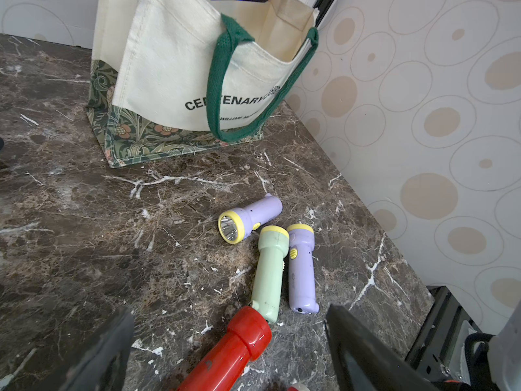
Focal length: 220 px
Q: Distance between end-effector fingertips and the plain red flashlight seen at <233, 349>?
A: That's about 162 millimeters.
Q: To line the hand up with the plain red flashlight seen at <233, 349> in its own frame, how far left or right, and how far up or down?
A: It's 5 millimeters right and 145 millimeters down in the gripper's frame.
